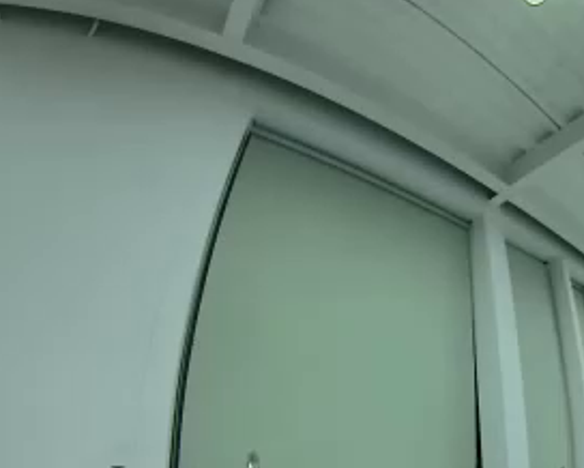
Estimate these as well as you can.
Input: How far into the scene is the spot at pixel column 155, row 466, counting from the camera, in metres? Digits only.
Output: 0.847
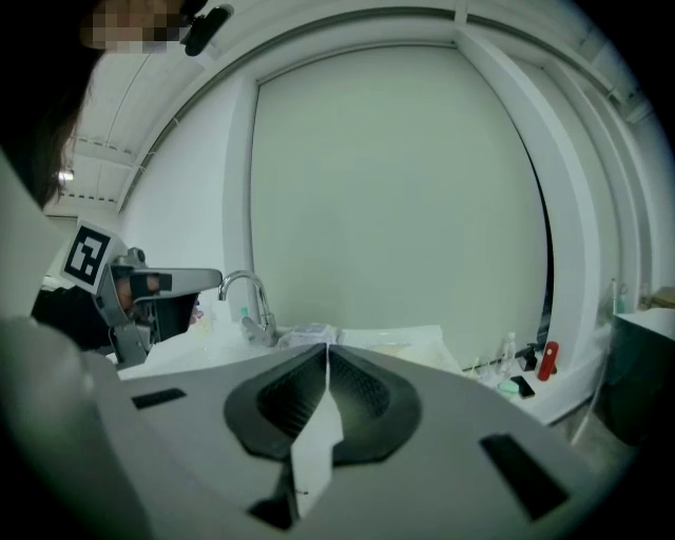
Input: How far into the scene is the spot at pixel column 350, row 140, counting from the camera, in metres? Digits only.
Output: 0.612
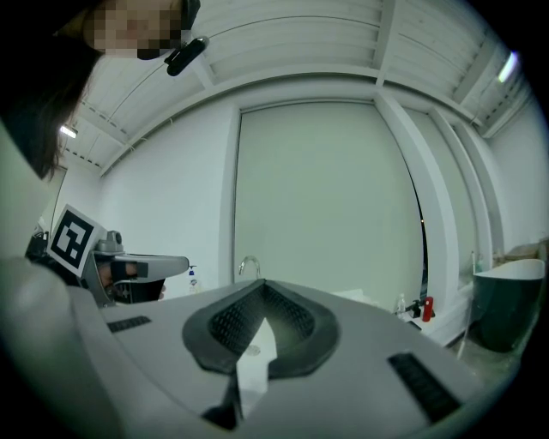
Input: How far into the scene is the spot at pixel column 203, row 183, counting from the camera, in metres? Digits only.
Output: 0.853
